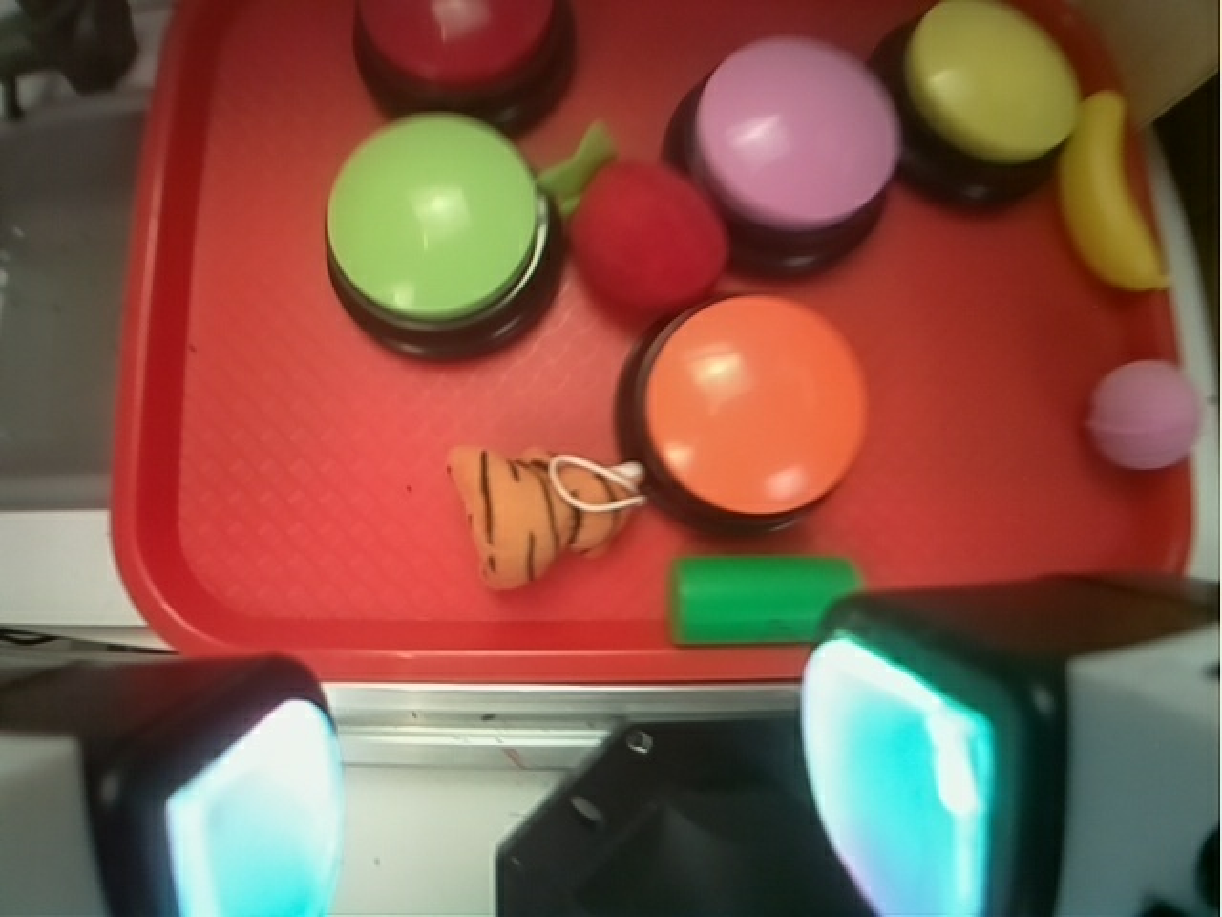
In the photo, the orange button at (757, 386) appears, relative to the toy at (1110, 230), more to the left.
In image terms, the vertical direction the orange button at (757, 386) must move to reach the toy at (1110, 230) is up.
